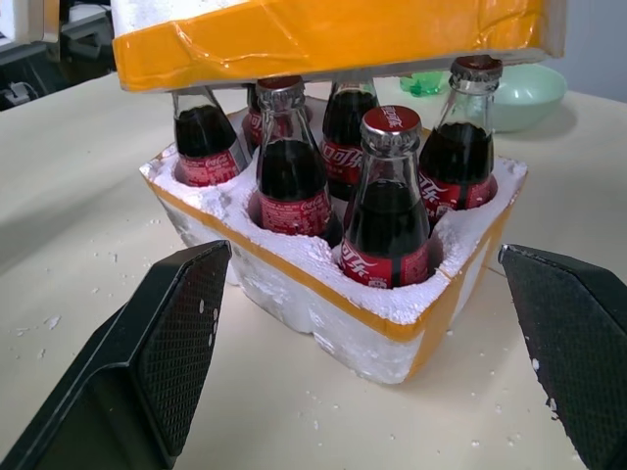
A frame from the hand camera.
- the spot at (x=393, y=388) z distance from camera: 10.6 inches
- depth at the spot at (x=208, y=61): 7.1 inches
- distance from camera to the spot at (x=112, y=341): 2.4 inches
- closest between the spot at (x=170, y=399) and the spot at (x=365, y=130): the spot at (x=170, y=399)
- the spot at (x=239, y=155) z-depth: 12.0 inches
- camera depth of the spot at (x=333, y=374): 11.0 inches
